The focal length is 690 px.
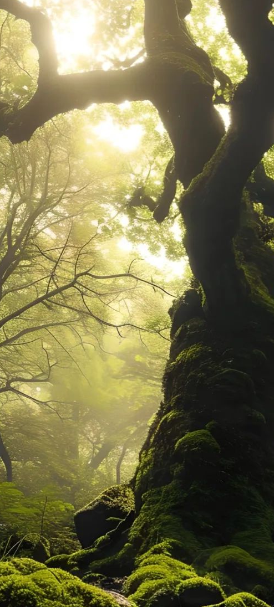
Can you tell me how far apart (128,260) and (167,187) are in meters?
19.1

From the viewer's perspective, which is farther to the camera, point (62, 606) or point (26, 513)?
point (26, 513)

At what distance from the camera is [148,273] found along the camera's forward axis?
31.9 meters

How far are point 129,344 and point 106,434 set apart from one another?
9.55m

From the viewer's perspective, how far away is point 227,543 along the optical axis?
25.1 feet

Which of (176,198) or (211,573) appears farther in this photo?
(176,198)

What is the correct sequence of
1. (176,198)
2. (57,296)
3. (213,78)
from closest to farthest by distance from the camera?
(213,78) < (176,198) < (57,296)

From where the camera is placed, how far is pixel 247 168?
9579 millimetres

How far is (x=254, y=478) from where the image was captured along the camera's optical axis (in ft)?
28.7

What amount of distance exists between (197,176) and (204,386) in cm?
304

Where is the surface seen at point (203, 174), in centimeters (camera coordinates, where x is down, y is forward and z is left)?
(-187, 988, -96)

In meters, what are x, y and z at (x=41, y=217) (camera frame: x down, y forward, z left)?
(-2.67, 21.45, 2.93)

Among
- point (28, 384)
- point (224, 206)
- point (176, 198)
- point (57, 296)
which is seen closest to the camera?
point (224, 206)

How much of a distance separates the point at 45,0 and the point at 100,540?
12.3 metres

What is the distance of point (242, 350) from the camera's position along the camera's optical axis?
987 centimetres

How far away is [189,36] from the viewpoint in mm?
12343

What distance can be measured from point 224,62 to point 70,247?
6.50 metres

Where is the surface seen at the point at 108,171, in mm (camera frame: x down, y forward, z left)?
(-4823, 25074, 1004)

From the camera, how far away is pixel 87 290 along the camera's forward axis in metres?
16.1

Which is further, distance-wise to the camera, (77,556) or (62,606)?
(77,556)

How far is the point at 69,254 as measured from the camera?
81.1ft

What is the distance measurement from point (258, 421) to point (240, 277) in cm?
225

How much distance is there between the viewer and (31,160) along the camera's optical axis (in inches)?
720
